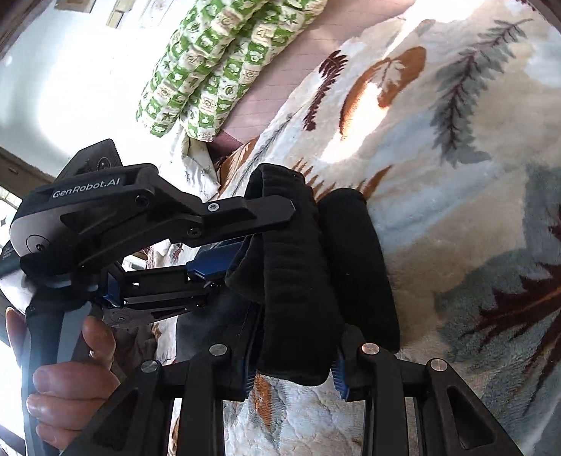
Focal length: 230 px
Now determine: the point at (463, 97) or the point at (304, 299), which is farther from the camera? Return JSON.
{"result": "point at (463, 97)"}
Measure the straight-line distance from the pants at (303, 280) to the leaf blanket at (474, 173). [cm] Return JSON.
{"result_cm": 11.7}
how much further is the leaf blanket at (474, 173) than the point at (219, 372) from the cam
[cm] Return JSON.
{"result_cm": 3.1}
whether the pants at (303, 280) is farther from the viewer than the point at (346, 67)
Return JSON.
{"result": false}
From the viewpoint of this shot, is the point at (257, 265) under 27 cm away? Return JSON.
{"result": true}
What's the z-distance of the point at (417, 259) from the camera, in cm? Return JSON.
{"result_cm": 11.4}
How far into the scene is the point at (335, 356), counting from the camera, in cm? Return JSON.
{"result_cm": 8.1}
